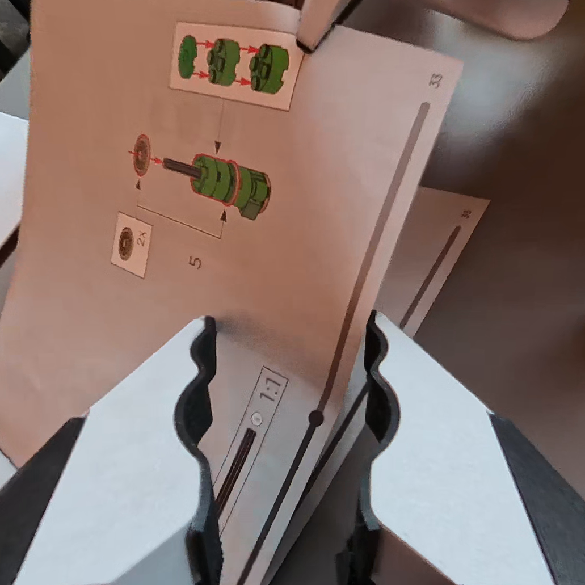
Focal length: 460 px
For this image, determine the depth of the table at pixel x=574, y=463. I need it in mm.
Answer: 127 millimetres
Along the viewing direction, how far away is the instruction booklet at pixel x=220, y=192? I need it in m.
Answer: 0.151 metres
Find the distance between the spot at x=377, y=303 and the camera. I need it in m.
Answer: 0.178 metres
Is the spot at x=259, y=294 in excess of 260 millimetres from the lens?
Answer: No
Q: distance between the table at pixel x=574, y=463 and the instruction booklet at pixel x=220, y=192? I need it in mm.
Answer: 135 millimetres
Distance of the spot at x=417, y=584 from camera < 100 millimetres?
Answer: Yes
